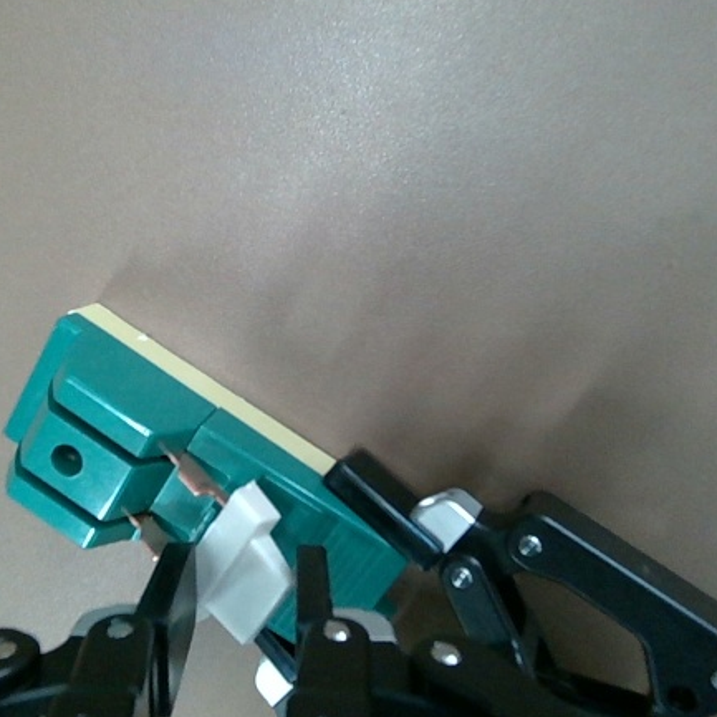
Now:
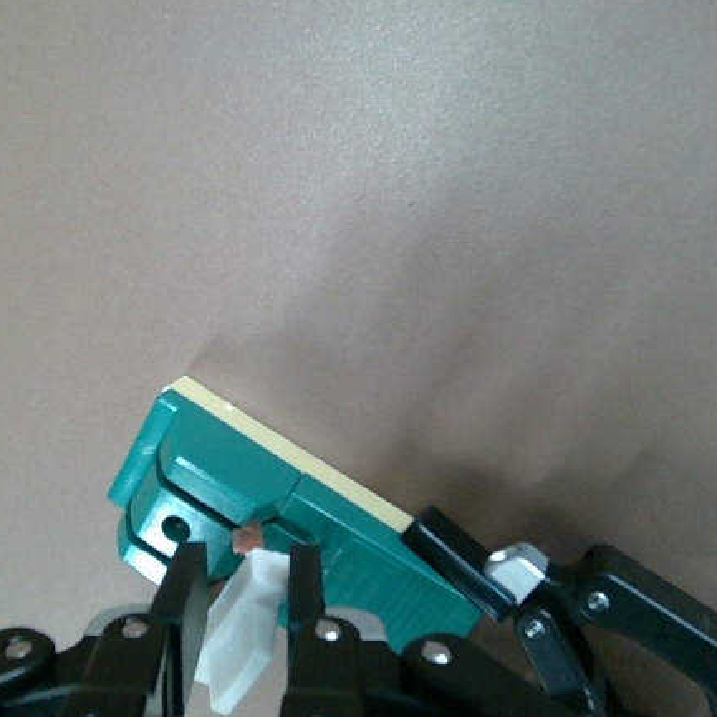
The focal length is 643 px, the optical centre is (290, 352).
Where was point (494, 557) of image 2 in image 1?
[423, 502]
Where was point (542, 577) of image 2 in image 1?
[472, 521]
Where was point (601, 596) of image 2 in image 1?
[534, 540]
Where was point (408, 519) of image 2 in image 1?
[330, 460]
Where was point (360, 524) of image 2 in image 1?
[276, 462]
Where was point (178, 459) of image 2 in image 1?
[68, 381]
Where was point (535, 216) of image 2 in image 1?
[477, 126]
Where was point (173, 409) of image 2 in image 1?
[76, 334]
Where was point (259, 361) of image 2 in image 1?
[176, 287]
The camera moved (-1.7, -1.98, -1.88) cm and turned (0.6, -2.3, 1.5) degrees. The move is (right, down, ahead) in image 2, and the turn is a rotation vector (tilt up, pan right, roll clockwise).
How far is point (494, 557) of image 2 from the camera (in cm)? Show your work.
Same point in image 1: (423, 502)
Lens distortion: small
Without the rotation = (423, 502) rotated by (-0.6, 2.3, -1.5) degrees = (455, 507)
Disparity in y = 507 - 557 = -50 px
Pixels from centre = 507 - 352 = 155 px
Depth = (focal length * move down - pixels from centre * move ahead) / disparity = (643 * (-1.98) - 155 * (-1.88)) / (-50) = (-1273.14 - (-291.4)) / (-50) = -981.74 / (-50) = 19.6 cm
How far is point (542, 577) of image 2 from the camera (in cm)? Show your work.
Same point in image 1: (472, 521)
Lens distortion: small
Without the rotation = (472, 521) rotated by (-0.6, 2.3, -1.5) degrees = (505, 525)
Disparity in y = 525 - 577 = -52 px
Pixels from centre = 525 - 352 = 173 px
Depth = (focal length * move down - pixels from centre * move ahead) / disparity = (643 * (-1.98) - 173 * (-1.88)) / (-52) = (-1273.14 - (-325.24)) / (-52) = -947.9 / (-52) = 18.2 cm
